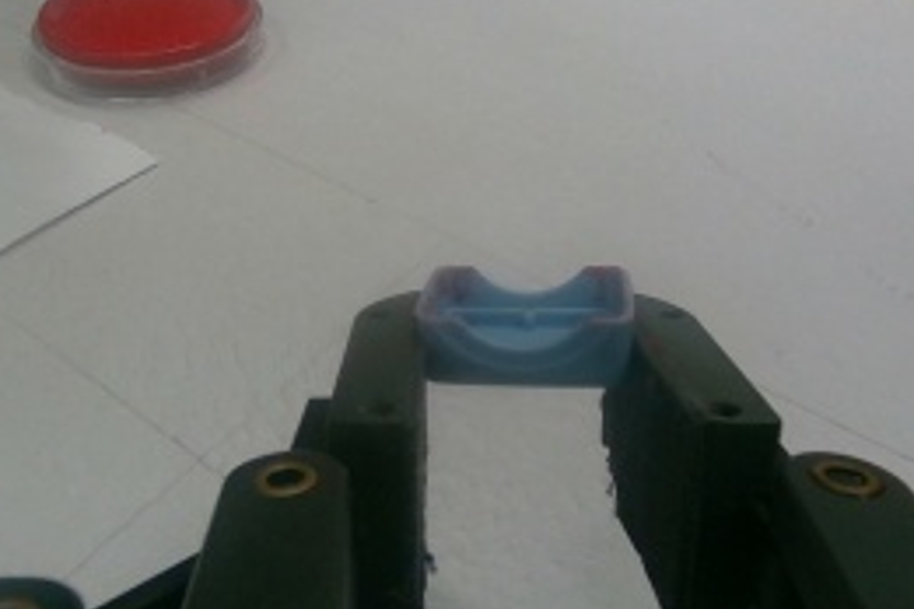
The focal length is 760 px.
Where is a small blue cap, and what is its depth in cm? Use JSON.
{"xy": [523, 327], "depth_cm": 8.0}
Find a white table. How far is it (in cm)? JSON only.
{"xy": [796, 124], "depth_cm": 26.3}
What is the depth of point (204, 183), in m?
0.227
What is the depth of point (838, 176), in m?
0.241
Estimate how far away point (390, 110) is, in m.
0.260
